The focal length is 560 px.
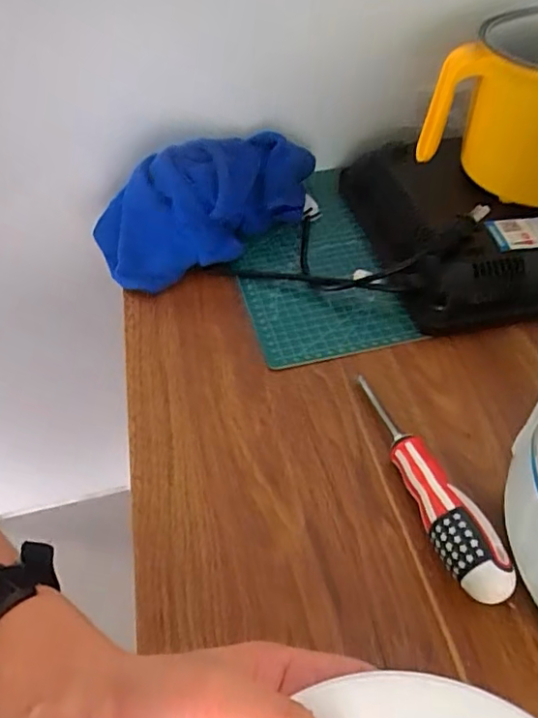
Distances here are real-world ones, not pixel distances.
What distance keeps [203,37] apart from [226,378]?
0.381m

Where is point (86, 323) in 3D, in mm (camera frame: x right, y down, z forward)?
(-265, -51, 818)

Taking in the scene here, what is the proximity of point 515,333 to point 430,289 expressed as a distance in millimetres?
84

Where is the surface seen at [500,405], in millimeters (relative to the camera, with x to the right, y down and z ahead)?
(184, 37, 446)

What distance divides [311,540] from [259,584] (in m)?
0.044

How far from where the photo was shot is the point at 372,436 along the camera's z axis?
16.60 inches

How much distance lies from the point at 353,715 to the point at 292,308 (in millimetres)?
345

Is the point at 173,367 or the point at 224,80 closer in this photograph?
the point at 173,367

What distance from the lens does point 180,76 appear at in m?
0.719

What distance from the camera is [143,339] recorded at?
505 mm

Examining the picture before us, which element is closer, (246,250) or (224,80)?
(246,250)

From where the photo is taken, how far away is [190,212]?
0.564 m

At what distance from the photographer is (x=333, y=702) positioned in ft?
0.818

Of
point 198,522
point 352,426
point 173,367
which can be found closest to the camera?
point 198,522

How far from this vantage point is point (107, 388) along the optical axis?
0.800m

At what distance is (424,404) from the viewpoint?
443 millimetres

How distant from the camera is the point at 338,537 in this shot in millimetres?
372

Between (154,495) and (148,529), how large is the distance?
0.97 inches

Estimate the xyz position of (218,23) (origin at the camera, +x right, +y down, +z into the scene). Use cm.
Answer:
(-4.9, -32.4, 54.3)

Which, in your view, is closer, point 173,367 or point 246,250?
point 173,367

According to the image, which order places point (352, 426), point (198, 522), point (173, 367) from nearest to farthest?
1. point (198, 522)
2. point (352, 426)
3. point (173, 367)

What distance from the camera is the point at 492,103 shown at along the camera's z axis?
1.554 feet

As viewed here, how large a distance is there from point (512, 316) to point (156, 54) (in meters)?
0.519
